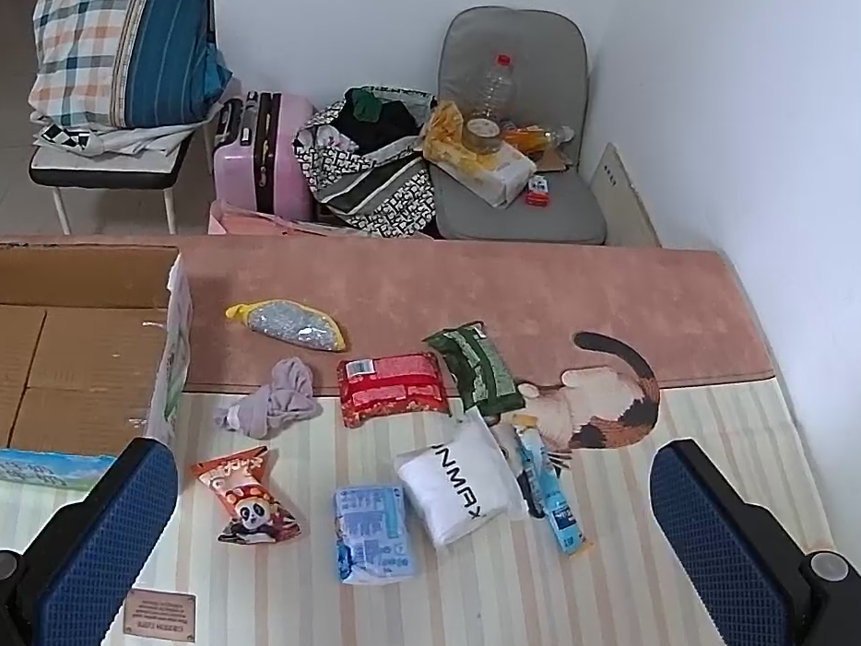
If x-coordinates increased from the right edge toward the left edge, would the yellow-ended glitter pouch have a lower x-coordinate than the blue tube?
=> no
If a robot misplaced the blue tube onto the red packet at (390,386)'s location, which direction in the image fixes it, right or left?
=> right
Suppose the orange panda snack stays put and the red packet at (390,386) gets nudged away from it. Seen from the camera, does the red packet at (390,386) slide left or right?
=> right
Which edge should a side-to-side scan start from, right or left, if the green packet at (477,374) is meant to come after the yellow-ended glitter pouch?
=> left
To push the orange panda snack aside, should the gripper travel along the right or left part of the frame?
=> left
